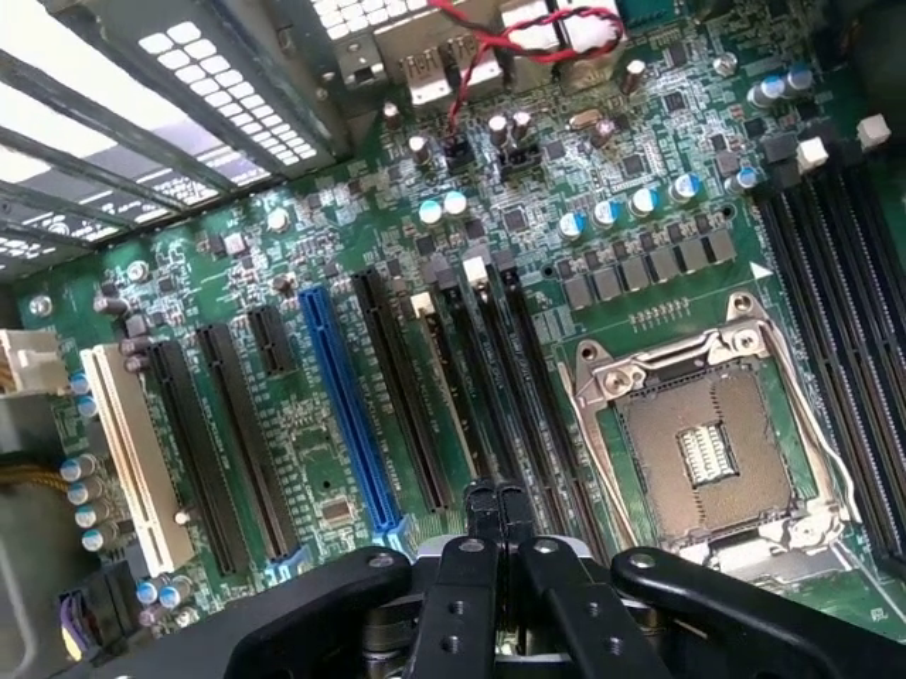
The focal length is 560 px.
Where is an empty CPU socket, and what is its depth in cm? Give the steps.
Position in the image: (701, 447)
Opposite edges: (672, 340), (736, 548)
Span in the image = sqrt((736 - 672)^2 + (548 - 340)^2) = 218 px
Real span ≈ 7.6 cm
Depth = focal length * real span / span in the image = 560 * 7.6 / 218 = 19.5 cm
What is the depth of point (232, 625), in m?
0.081
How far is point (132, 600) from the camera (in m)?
0.206
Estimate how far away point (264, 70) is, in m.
0.137
